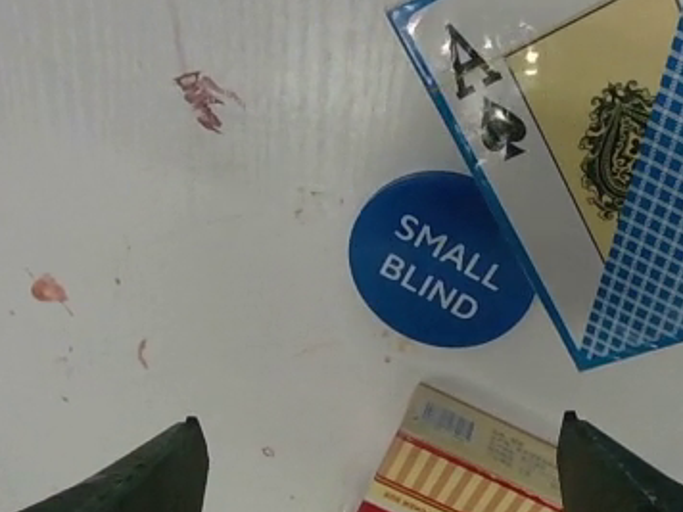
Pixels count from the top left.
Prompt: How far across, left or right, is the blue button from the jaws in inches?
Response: right by 0.5 inches

